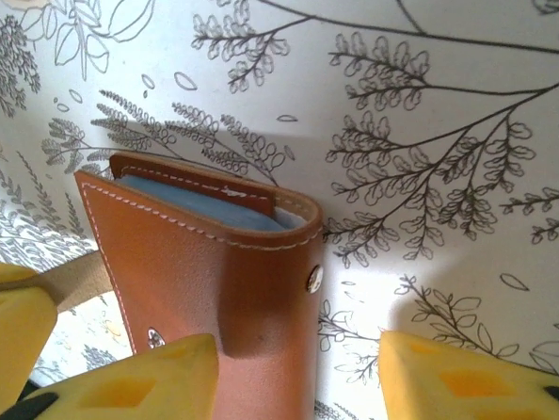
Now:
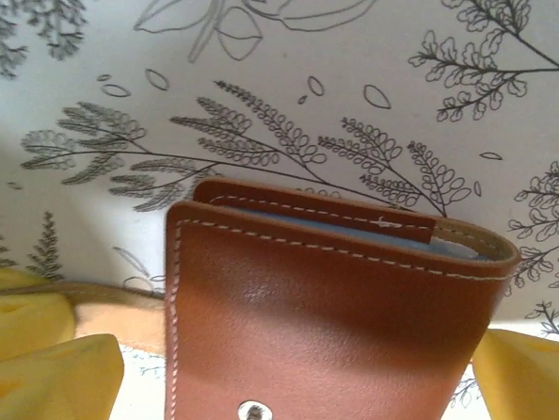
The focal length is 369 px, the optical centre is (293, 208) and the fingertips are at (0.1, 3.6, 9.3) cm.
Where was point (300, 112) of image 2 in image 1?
[148, 104]
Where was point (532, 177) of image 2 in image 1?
[332, 135]
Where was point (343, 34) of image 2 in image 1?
[147, 36]
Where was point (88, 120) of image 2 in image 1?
[59, 129]
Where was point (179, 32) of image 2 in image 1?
[72, 61]
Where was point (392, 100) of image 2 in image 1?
[195, 81]
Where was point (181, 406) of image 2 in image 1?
[131, 325]
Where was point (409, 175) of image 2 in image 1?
[233, 146]
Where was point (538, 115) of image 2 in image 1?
[309, 69]
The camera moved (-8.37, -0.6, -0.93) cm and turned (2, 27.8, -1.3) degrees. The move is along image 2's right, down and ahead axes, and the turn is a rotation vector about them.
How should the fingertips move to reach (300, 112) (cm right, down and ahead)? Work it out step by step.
In image 1: (148, 104)
Lens distortion: small
Without the rotation = (148, 104) rotated by (-2, -27.8, 1.3) degrees = (-127, 70)
Parallax in x = -127 − 300 = -427 px
Pixels from centre = -127 − 293 = -420 px
Depth = (focal length × move right − pixels from centre × move ahead) / parallax = (369 × (-8.37) − (-420) × (-0.93)) / (-427) = (-3088.53 − 390.6) / (-427) = -3479.13 / (-427) = 8.1 cm
Right of the camera = (x − centre x) × depth / focal length = (300 − 293) × 8.1 / 369 = 0.2 cm
Down from the camera = (y − centre y) × depth / focal length = (112 − 208) × 8.1 / 369 = -2.1 cm
Offset = (right, down, depth) − fingertips = (0.2, -2.1, 8.1) − (0.1, 3.6, 9.3) = (0.1, -5.7, -1.2) cm
Between the fingers? no
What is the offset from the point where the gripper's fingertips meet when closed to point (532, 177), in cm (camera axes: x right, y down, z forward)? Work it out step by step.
In image 1: (332, 135)
Lens distortion: small
Without the rotation = (332, 135) rotated by (-2, -27.8, 1.3) degrees = (148, 143)
Parallax in x = 148 − 532 = -384 px
Pixels from centre = 148 − 293 = -145 px
Depth = (focal length × move right − pixels from centre × move ahead) / parallax = (369 × (-8.37) − (-145) × (-0.93)) / (-384) = (-3088.53 − 134.85) / (-384) = -3223.38 / (-384) = 8.4 cm
Right of the camera = (x − centre x) × depth / focal length = (532 − 293) × 8.4 / 369 = 5.4 cm
Down from the camera = (y − centre y) × depth / focal length = (177 − 208) × 8.4 / 369 = -0.7 cm
Offset = (right, down, depth) − fingertips = (5.4, -0.7, 8.4) − (0.1, 3.6, 9.3) = (5.3, -4.3, -0.9) cm
Between the fingers? no
